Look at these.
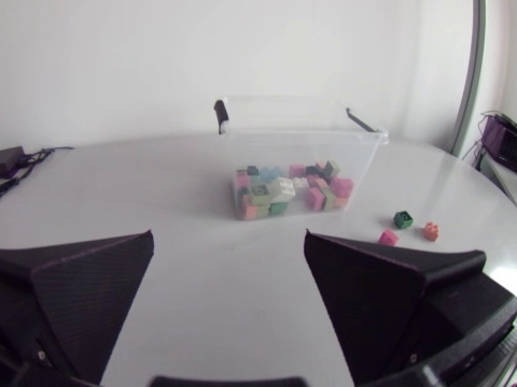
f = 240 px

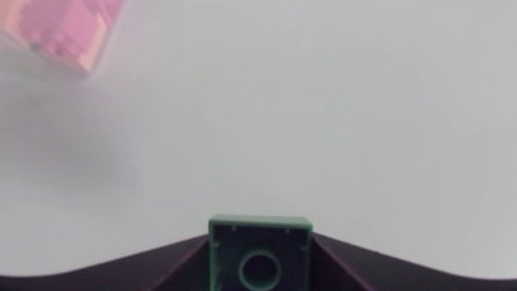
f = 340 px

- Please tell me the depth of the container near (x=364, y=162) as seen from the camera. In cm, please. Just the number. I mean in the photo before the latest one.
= 40.1
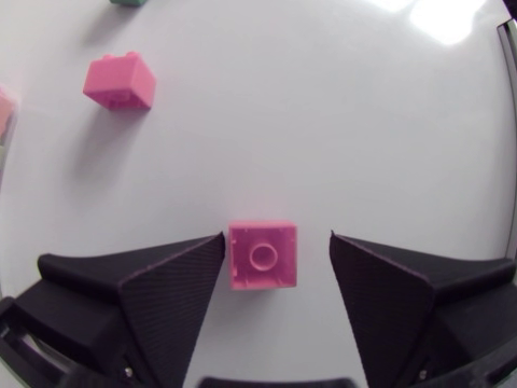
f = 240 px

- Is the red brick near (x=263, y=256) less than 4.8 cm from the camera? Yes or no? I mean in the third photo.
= no
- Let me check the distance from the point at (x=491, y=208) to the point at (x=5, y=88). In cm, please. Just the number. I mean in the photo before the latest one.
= 33.7
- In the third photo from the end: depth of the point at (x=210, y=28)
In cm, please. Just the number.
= 54.1
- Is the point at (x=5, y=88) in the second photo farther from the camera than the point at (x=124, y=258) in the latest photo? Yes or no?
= yes
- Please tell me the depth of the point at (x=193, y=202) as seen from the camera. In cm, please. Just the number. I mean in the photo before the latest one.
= 17.3
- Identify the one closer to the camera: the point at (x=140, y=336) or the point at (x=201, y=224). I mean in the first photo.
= point at (x=140, y=336)
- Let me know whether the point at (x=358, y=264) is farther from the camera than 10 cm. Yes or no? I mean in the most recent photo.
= no
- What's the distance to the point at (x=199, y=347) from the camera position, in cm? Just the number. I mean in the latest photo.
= 13.2
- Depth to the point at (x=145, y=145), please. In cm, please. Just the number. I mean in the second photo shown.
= 17.8
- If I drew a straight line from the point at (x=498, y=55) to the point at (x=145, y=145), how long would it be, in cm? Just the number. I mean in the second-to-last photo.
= 24.9
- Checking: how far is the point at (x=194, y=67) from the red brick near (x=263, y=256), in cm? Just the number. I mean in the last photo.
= 11.2
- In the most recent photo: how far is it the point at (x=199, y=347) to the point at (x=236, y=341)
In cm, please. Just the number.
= 2.5
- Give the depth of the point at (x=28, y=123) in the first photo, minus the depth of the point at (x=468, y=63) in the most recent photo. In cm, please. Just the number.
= 35.2
